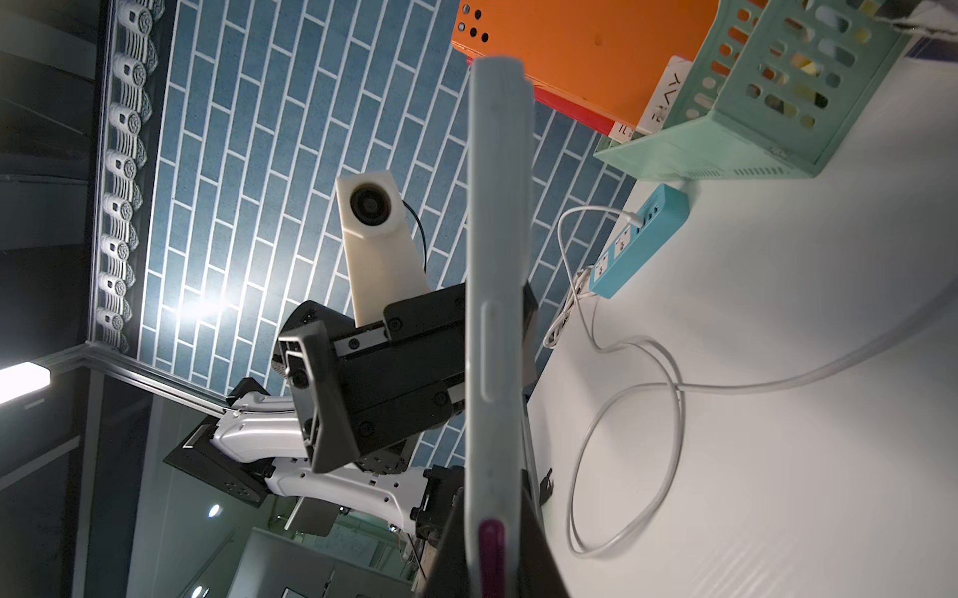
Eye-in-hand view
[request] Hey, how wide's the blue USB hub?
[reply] 4.6 centimeters
